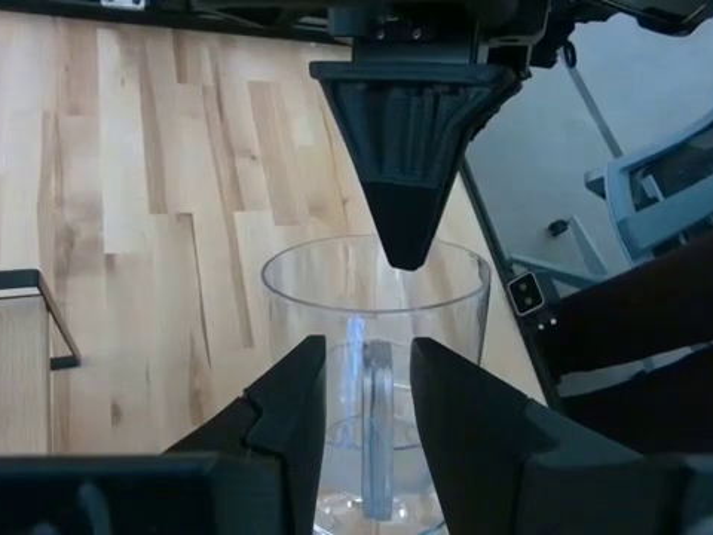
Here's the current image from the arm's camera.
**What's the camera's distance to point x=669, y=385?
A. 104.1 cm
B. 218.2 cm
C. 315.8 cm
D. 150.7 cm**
A

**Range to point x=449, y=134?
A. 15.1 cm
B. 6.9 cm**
A

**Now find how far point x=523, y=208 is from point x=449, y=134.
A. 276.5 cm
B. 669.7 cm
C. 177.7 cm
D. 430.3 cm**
C

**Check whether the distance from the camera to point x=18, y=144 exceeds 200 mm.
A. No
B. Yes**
B

